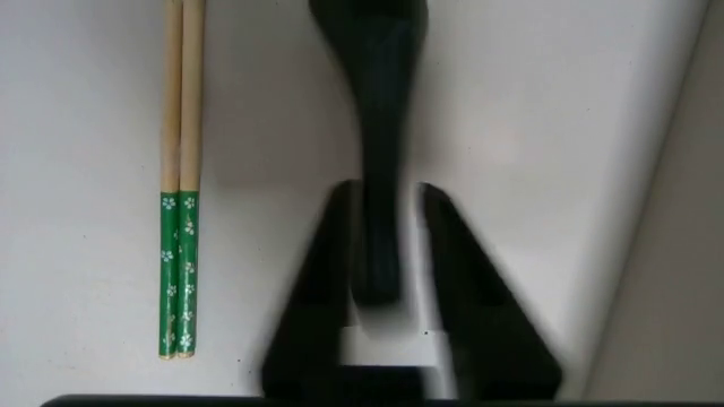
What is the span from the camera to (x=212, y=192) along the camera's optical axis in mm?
165

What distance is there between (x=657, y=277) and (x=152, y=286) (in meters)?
0.243

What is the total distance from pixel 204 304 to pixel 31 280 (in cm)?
7.7

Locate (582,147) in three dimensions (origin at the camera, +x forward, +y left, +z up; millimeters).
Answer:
(179, -109, 28)

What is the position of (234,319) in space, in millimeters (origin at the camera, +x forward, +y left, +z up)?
(180, 61, -57)

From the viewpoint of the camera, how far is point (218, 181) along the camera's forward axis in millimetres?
164

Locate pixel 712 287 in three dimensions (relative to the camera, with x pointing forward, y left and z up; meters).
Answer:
(0.153, -0.148, -0.035)

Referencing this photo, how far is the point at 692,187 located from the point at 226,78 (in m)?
0.211

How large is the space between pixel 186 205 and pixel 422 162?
0.106 meters

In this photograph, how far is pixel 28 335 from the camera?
0.565 feet

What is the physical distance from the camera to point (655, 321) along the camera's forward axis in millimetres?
173

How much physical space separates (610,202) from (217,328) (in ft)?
0.683

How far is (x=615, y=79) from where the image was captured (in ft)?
0.563

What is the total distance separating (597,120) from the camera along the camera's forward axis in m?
0.176

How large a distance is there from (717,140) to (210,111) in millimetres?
219

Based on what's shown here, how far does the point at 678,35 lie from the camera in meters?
0.170

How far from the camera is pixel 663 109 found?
17.7 centimetres

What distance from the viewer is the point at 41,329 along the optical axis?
17.3 cm
